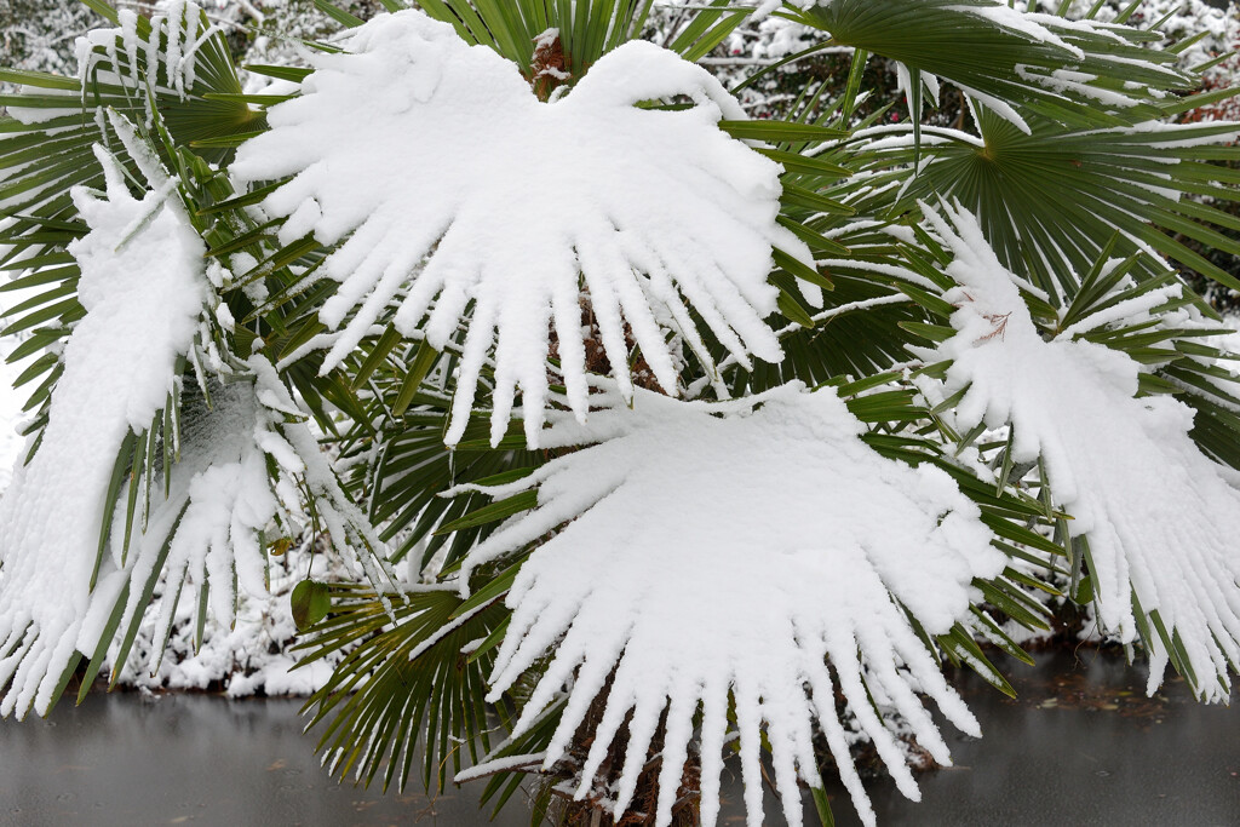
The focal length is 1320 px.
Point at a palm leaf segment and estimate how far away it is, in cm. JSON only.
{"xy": [524, 210], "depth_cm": 171.8}
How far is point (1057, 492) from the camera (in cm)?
194.6
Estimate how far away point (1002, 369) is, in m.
2.03
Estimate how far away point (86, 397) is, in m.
1.97
